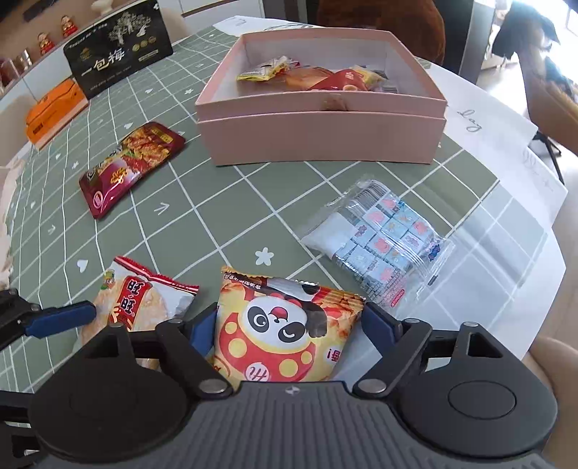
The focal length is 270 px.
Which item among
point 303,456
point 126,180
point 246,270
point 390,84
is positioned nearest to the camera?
point 303,456

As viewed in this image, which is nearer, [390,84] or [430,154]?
[430,154]

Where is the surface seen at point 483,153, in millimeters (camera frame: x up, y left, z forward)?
(98, -208, 227)

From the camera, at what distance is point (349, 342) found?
0.16 metres

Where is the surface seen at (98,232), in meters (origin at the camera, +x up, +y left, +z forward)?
(0.011, 0.194, 0.221)

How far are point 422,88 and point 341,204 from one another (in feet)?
0.48

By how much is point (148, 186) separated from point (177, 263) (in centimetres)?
10.4

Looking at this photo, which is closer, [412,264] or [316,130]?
[412,264]

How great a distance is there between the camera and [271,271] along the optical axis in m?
0.19

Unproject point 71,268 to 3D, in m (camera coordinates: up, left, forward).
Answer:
(-0.025, 0.221, 0.204)

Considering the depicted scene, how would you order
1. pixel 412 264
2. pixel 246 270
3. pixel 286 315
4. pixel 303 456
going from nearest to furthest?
pixel 303 456 < pixel 286 315 < pixel 412 264 < pixel 246 270

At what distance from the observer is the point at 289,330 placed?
0.12m

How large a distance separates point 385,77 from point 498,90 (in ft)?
8.75

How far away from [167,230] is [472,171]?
28.9 cm

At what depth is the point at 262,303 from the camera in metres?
0.13

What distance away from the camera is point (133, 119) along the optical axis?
1.053 feet

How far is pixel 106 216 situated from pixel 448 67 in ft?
7.26

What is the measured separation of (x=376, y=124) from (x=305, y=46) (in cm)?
20.5

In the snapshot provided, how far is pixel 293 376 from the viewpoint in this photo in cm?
11.4

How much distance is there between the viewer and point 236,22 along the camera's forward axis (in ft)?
1.65

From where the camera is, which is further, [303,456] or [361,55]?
[361,55]

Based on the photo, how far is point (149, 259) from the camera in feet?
0.65

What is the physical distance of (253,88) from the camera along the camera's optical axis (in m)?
0.30
